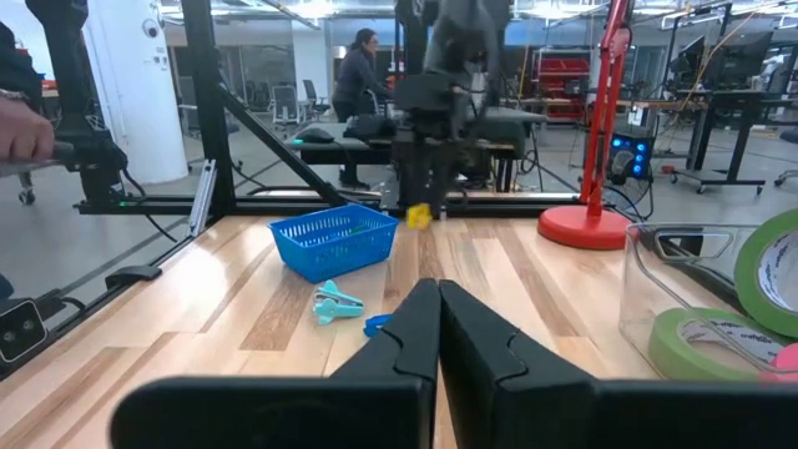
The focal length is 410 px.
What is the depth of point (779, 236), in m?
0.374
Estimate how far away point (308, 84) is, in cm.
417.0
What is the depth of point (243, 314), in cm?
44.4
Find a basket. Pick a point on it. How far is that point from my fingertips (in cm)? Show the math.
Where the fingertips would meet: at (441, 297), depth ≈ 10.9 cm
Basket: at (333, 241), depth ≈ 49.9 cm
Forward = object depth − fingertip depth = 49.9 − 10.9 = 39.0 cm
Right of the fingertips ≈ -9.5 cm
Down from the fingertips ≈ -0.2 cm
Total distance = √(forward² + right² + down²) = √(39.0² + (-9.5)² + (-0.2)²) = 40.1 cm
